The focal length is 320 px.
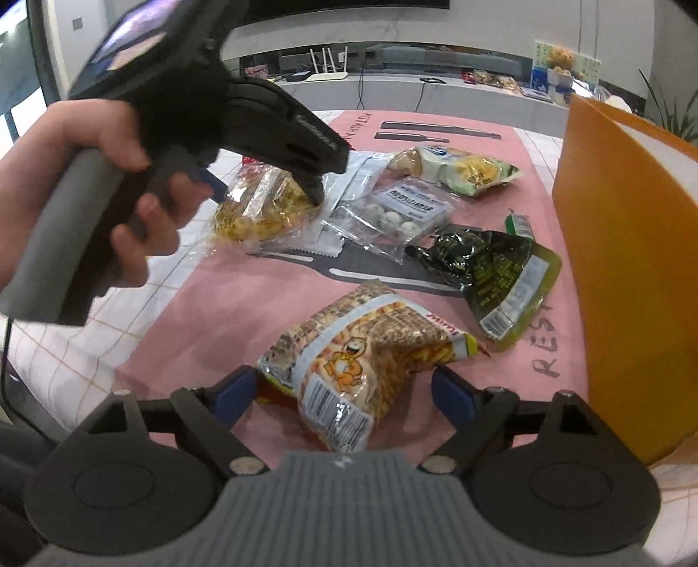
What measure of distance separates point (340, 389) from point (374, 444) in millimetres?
48

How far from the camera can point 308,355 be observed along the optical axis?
12.1 centimetres

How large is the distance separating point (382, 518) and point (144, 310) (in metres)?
0.229

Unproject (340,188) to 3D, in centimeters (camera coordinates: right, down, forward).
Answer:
(-0.4, -8.9, 26.6)

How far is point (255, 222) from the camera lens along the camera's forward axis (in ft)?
0.726

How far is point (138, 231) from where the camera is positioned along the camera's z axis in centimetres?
12.8

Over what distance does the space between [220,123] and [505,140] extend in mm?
397

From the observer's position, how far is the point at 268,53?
1484 mm

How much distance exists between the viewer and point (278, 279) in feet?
0.723

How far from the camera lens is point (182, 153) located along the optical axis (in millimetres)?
138

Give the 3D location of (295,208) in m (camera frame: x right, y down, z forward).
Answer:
(-0.036, -0.062, 0.233)

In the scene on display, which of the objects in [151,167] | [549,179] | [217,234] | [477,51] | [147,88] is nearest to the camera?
[147,88]

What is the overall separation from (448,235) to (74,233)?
0.205 m

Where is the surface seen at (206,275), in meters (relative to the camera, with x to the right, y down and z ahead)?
(-0.104, -0.014, 0.230)

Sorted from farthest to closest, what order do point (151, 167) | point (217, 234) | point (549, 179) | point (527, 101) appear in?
point (527, 101) → point (549, 179) → point (217, 234) → point (151, 167)

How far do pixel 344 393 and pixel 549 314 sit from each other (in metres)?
0.148

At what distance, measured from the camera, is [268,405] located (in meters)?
0.153

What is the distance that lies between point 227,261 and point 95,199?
5.48 inches

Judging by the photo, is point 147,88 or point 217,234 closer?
point 147,88

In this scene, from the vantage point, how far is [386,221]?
224 mm

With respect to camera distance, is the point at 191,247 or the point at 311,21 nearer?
the point at 191,247

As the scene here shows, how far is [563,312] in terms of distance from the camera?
7.03 inches

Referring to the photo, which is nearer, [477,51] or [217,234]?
[217,234]
